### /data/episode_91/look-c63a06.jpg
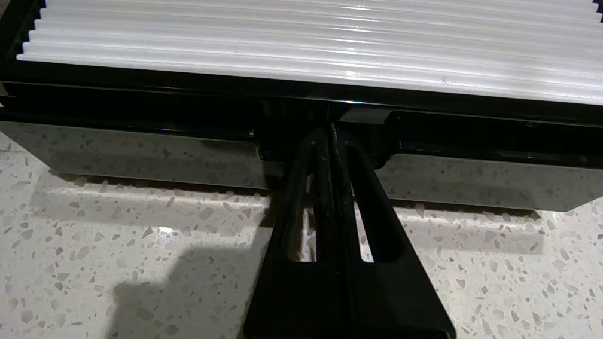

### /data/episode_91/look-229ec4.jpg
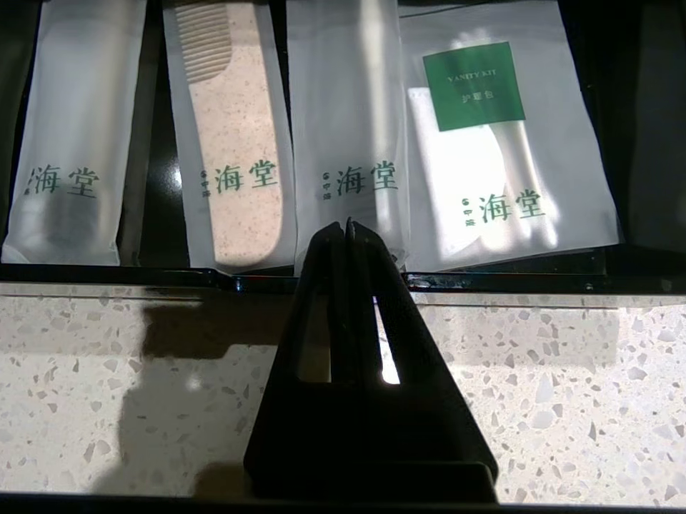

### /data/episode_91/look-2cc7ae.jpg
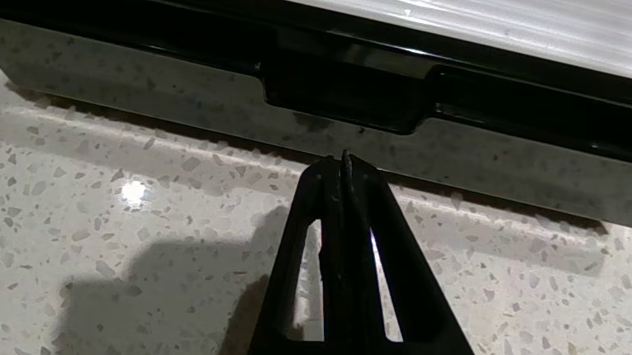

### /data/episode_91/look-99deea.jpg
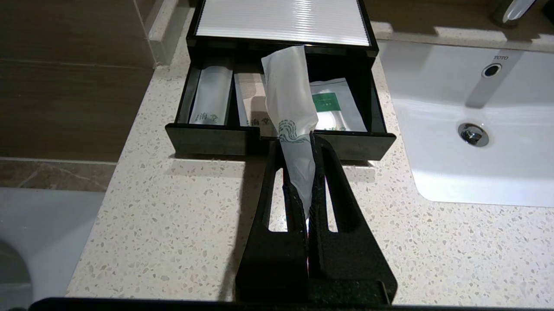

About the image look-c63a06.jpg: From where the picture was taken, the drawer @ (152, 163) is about 146 mm away.
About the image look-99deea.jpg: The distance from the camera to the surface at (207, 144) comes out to 276 mm.
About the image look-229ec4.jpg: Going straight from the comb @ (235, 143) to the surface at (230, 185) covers 15 mm.
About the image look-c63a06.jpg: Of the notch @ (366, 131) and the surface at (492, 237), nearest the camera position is the notch @ (366, 131).
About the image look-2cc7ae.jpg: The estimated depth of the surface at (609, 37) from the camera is 144 mm.
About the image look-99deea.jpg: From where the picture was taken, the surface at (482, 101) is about 574 mm away.
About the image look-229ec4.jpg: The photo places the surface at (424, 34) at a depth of 162 mm.
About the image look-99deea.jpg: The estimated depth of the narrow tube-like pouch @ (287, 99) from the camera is 123 mm.
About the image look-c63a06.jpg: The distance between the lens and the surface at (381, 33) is 132 mm.
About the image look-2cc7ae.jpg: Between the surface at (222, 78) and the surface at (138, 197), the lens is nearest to the surface at (222, 78).
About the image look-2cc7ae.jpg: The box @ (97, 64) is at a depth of 153 mm.
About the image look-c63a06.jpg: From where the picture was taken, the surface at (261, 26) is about 130 mm away.
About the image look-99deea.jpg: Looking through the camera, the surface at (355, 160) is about 316 mm away.
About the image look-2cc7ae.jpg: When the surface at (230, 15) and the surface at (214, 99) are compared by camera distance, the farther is the surface at (214, 99).
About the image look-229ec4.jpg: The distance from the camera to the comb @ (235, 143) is 151 mm.
